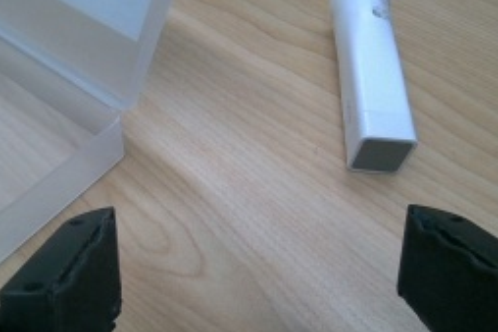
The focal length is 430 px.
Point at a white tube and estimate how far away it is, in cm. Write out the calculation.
Position in the image: (381, 138)
Edges: (340, 78), (401, 72)
Apparent size = √((401 − 340)² + (78 − 72)²) = 61 px
True size ≈ 2.2 cm
Distance = focal length × true size / apparent size = 430 × 2.2 / 61 = 15.5 cm
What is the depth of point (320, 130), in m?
0.168
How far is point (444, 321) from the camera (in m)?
0.079
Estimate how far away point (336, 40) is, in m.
0.185
